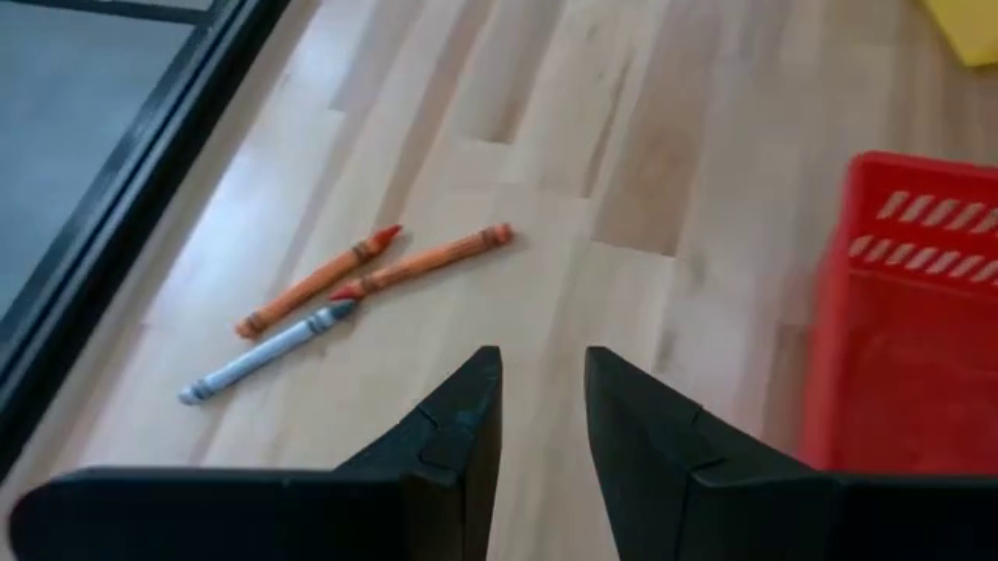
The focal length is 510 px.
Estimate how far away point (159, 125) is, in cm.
28.9
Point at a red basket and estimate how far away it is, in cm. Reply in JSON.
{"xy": [902, 381], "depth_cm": 18.8}
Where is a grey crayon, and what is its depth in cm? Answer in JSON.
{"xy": [289, 340], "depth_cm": 23.6}
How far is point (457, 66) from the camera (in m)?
0.289
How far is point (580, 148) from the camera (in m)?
0.254
